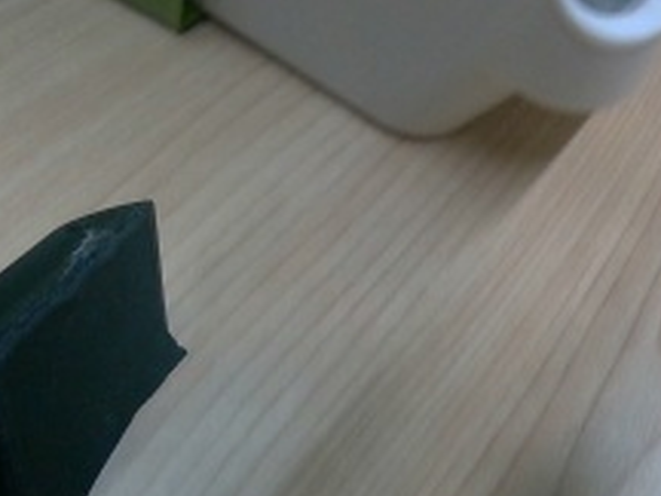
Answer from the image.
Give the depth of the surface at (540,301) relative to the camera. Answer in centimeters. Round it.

14 cm.

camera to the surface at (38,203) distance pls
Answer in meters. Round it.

0.17 m.

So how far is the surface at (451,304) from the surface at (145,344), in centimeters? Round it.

8 cm.

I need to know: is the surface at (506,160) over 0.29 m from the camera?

No.

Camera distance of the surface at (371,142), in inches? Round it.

7 in.

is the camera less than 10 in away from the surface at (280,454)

Yes.

